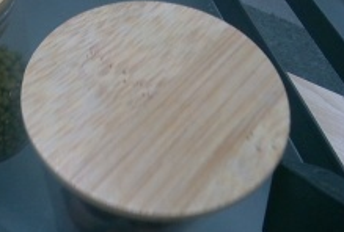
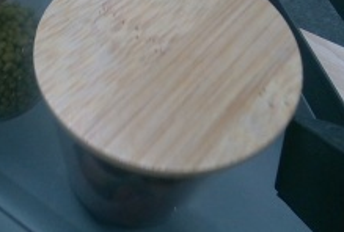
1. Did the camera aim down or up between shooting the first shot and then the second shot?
down
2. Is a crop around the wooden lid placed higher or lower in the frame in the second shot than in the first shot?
higher
